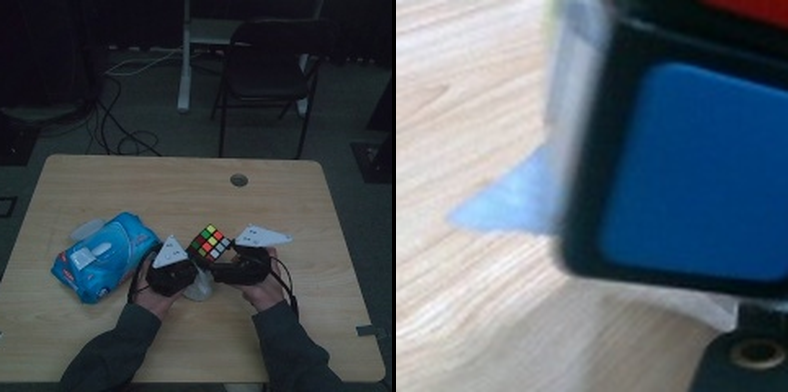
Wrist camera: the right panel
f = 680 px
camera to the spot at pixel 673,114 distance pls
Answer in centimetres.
Somewhere near 6.3 cm.

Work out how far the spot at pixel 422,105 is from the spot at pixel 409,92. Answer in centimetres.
Estimated: 1.1 cm.

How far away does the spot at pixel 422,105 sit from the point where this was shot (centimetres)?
Maybe 29.3 cm.

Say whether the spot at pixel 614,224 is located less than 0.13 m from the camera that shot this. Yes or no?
yes

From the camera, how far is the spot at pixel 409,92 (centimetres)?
Somewhere near 30.0 cm.

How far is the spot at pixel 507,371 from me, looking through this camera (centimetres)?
Somewhere near 19.4 cm.

